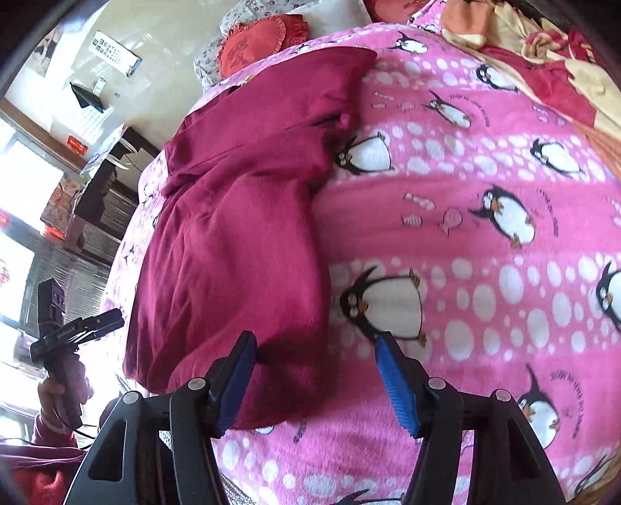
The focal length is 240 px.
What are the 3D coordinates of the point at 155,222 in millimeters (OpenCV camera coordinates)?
(-313, -108, 396)

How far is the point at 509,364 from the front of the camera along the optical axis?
3.89 inches

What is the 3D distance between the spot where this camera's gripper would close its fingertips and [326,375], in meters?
0.027

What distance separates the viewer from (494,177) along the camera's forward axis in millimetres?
138

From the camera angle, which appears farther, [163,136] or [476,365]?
[163,136]

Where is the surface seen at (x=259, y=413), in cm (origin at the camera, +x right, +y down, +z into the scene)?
(-3.0, 7.7, 11.8)

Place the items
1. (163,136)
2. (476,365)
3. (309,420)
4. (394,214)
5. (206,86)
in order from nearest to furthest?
1. (476,365)
2. (309,420)
3. (394,214)
4. (206,86)
5. (163,136)

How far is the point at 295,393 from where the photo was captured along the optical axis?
0.123 m

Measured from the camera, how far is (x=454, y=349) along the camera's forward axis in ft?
0.383

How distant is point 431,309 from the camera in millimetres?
130

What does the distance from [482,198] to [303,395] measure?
0.588ft

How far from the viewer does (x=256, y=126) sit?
25.2 cm

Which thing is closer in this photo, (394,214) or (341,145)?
(394,214)

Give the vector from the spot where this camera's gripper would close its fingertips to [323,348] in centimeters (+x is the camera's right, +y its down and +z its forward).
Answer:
(0.5, 0.3, -0.1)

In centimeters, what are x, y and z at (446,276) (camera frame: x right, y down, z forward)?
(8.4, 0.0, 13.3)

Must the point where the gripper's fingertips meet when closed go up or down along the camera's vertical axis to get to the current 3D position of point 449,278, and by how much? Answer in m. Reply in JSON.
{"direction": "up", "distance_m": 0.035}

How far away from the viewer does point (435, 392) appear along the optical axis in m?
0.067

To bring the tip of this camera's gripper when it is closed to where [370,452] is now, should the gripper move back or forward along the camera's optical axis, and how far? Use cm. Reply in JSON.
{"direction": "back", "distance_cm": 2.2}

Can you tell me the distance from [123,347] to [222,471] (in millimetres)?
298

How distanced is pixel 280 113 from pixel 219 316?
228mm

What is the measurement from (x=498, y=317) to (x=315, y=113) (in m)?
0.233

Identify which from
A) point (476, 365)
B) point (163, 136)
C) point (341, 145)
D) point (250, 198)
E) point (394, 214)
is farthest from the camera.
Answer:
point (163, 136)

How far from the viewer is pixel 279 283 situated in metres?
0.153

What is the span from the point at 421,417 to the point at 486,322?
0.297ft

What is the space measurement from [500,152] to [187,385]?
27.1 centimetres

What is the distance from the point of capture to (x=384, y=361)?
9.7 centimetres

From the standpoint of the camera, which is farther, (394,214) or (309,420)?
(394,214)
